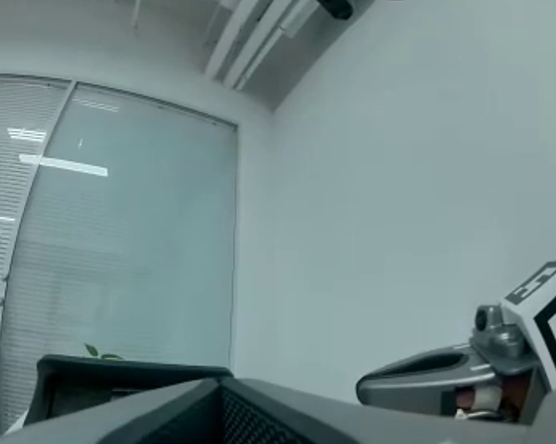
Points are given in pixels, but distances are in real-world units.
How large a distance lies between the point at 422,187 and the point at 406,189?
62mm

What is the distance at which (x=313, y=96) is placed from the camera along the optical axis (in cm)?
149.4

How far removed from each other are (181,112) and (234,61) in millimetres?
582

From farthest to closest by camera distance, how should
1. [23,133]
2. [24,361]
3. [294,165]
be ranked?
1. [294,165]
2. [23,133]
3. [24,361]

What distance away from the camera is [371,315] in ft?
2.826

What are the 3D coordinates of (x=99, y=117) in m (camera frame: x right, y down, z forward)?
(-0.900, -0.611, 1.037)

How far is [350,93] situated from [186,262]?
1193mm

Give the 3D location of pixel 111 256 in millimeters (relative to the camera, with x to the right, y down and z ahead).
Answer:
(-715, 130, 867)

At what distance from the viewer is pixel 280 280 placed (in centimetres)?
131.6

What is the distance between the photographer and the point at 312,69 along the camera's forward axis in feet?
5.142

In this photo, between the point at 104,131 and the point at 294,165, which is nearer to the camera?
the point at 104,131

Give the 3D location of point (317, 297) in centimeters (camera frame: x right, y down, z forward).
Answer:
(18.7, 33.9, 108.4)

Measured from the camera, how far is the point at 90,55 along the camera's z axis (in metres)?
1.103

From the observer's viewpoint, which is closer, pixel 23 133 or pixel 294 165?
pixel 23 133

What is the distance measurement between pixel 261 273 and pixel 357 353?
0.641 m

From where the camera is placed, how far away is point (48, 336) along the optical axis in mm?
594

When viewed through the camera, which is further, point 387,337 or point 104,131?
point 104,131

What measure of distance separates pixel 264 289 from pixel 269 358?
0.377m

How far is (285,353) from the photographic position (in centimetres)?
111.5

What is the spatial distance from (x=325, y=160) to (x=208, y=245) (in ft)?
2.433

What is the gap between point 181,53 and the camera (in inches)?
60.36

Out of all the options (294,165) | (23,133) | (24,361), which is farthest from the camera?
(294,165)

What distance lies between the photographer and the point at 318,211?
1.236 meters
